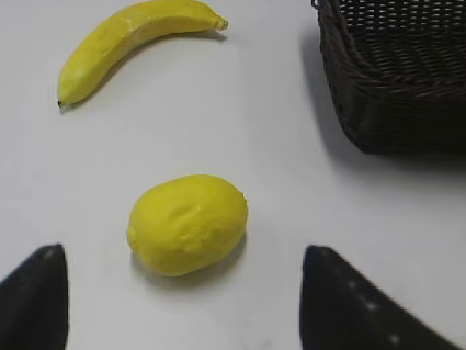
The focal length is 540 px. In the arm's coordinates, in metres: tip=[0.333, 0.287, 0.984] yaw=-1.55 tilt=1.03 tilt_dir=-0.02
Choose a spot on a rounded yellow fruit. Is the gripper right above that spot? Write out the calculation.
Rounded yellow fruit: pixel (185, 223)
Where the gripper would land: below the image
Error right in the image: about 0.016 m
Error up in the image: about 0.120 m
Image right, in the arm's axes = (cos(yaw), sin(yaw)) = (cos(-1.55), sin(-1.55)) = (0.021, -1.000)
Image up, in the arm's axes = (-sin(yaw), cos(yaw)) = (1.000, 0.021)
Move = error right * image right + error up * image up = 0.016 * (0.021, -1.000) + 0.120 * (1.000, 0.021) = (0.120, -0.013) m
Goal = tip + move = (0.333, 0.287) + (0.120, -0.013) = (0.453, 0.274) m
Distance to move = sqrt(0.120^2 + (-0.013)^2) = 0.121 m
Lined up (within 0.02 m)? 0.121 >= 0.02, so no
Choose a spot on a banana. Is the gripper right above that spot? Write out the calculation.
Banana: pixel (133, 42)
Where the gripper would land: below the image
Error right in the image: about -0.028 m
Error up in the image: about 0.332 m
Image right, in the arm's axes = (cos(yaw), sin(yaw)) = (cos(-1.55), sin(-1.55)) = (0.021, -1.000)
Image up, in the arm's axes = (-sin(yaw), cos(yaw)) = (1.000, 0.021)
Move = error right * image right + error up * image up = -0.028 * (0.021, -1.000) + 0.332 * (1.000, 0.021) = (0.331, 0.035) m
Goal = tip + move = (0.333, 0.287) + (0.331, 0.035) = (0.664, 0.322) m
Distance to move = sqrt(0.331^2 + 0.035^2) = 0.333 m
Lined up (within 0.02 m)? 0.333 >= 0.02, so no
